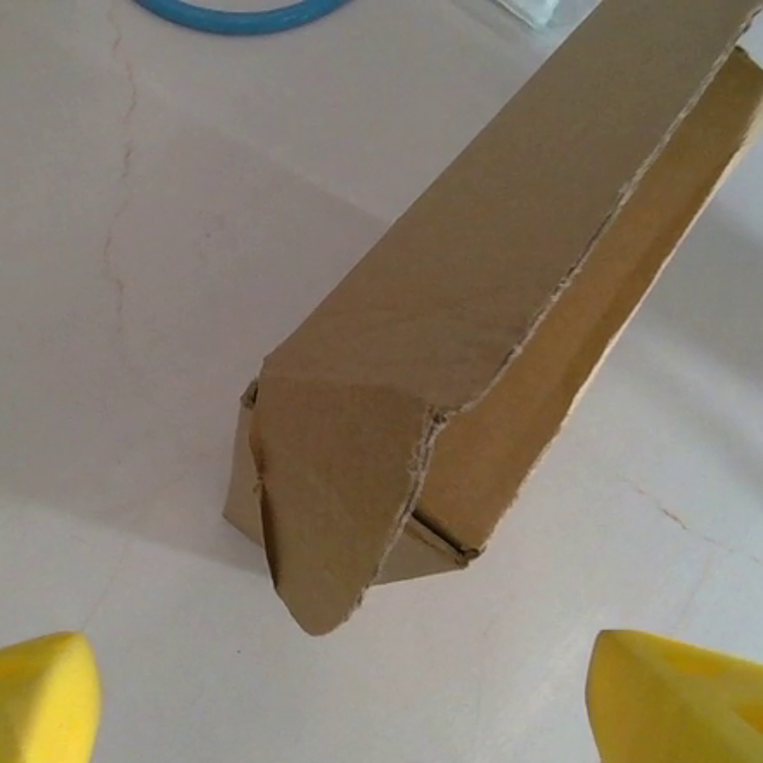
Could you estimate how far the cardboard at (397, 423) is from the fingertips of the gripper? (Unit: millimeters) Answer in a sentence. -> The distance separating the cardboard at (397, 423) from the fingertips is 35 millimeters.
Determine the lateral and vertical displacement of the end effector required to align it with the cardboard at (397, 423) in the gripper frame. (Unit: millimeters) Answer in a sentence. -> Aligning the claw with the cardboard at (397, 423) in the end effector's frame takes 7 millimeters to the right and 33 millimeters up.
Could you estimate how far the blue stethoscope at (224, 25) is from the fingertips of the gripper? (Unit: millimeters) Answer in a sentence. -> The distance separating the blue stethoscope at (224, 25) from the fingertips is 318 millimeters.
